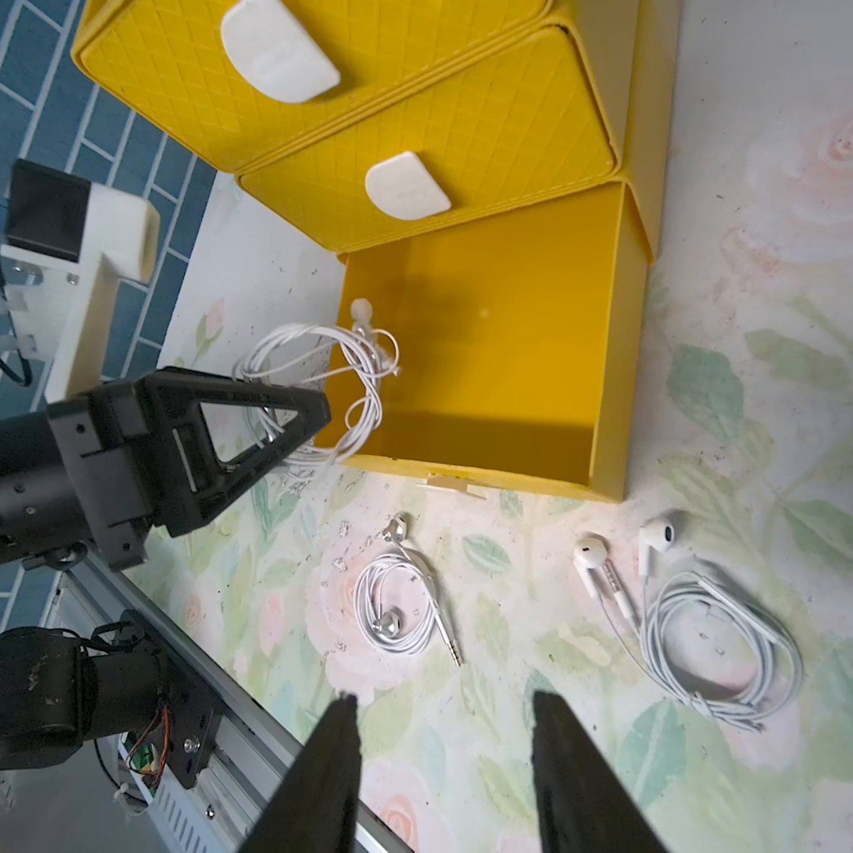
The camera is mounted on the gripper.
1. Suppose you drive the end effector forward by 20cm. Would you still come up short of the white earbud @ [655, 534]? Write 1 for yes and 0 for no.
0
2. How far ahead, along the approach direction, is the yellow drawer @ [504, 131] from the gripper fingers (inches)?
About 6.7in, forward only.
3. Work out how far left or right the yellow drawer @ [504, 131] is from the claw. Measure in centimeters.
2.8cm right to line up with the yellow drawer @ [504, 131].
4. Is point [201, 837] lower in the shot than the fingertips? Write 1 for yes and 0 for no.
1.
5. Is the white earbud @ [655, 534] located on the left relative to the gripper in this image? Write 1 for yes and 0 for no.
0
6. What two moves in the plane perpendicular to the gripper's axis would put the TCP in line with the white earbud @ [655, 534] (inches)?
To center the white earbud @ [655, 534] on the tool axis, the gripper moves 4.3in right and 2.2in down.
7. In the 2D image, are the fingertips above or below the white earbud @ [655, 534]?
In the 2D image, the fingertips are below the white earbud @ [655, 534].
